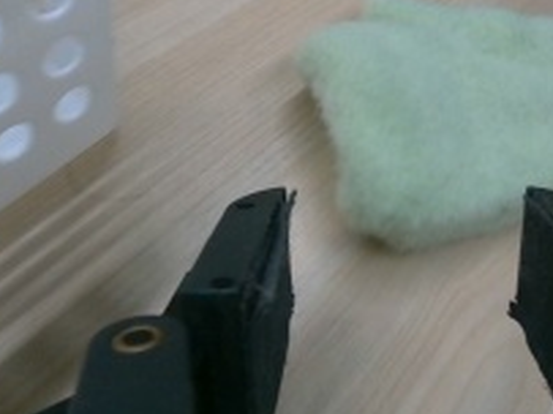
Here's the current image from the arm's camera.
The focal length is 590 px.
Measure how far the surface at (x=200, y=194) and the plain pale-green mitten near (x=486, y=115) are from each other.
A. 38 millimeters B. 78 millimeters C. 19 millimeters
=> B
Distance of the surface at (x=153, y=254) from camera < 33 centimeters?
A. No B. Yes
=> B
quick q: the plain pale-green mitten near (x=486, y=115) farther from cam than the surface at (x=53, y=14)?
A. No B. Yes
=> B
